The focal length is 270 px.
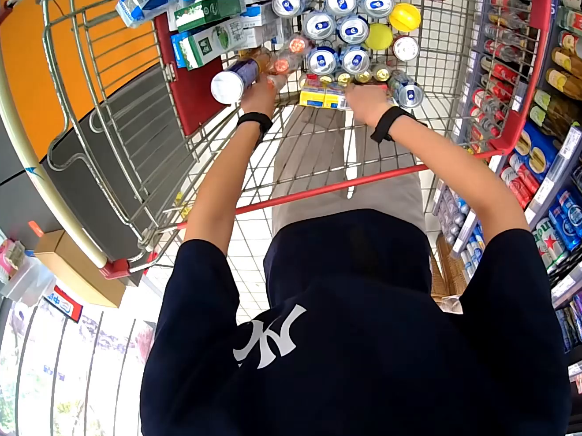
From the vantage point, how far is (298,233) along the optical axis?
1.779ft

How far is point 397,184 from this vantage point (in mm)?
545

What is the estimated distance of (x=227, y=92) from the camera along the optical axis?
467 millimetres

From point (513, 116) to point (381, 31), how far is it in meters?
0.336

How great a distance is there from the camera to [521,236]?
21.8 cm

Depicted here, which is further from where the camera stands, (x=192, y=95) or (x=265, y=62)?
(x=265, y=62)

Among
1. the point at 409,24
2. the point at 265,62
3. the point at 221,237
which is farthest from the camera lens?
the point at 265,62

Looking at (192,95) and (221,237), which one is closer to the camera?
(221,237)

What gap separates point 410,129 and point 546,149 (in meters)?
0.633

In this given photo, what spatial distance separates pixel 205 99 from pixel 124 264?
348mm

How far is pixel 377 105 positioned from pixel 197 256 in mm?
355

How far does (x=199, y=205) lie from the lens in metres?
0.333

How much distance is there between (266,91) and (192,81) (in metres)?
0.159

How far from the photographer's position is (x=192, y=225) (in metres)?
0.321

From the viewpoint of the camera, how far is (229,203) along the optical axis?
357mm

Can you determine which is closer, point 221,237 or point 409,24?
point 221,237

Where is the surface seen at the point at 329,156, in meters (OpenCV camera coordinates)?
(0.122, -0.200, 0.857)

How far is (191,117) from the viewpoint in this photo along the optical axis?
19.05 inches

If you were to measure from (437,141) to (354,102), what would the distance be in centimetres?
18.6

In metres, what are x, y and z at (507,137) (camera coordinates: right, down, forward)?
(0.403, -0.158, 0.379)

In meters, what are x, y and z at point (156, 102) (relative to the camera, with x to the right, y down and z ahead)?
(-0.239, -0.191, 0.394)

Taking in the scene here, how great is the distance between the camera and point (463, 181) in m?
0.289

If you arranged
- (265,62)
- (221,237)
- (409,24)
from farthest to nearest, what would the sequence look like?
(265,62) → (409,24) → (221,237)
